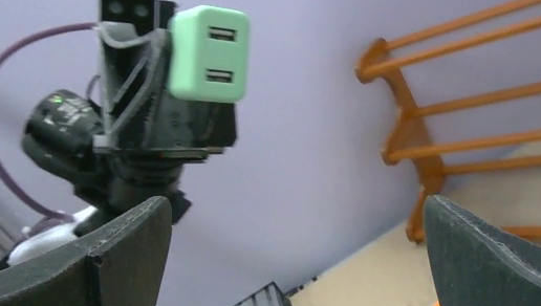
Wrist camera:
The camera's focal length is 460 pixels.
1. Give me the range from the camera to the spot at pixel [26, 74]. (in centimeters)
70.1 centimetres
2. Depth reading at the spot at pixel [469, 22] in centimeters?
64.4 centimetres
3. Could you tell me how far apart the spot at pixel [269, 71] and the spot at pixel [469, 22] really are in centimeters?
31.2 centimetres
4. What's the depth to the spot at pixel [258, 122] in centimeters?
77.1 centimetres
